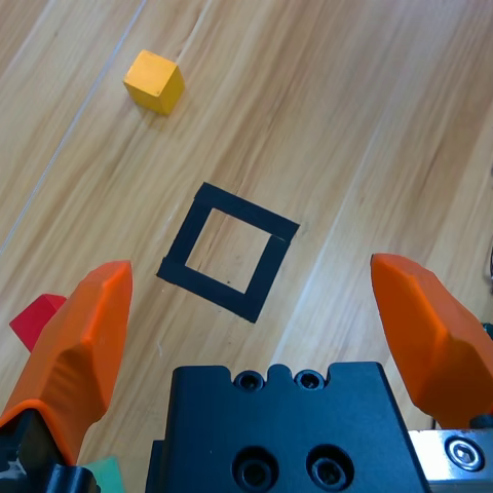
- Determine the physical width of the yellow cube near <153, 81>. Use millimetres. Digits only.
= 53
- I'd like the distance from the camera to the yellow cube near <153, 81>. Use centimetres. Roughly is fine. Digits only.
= 38
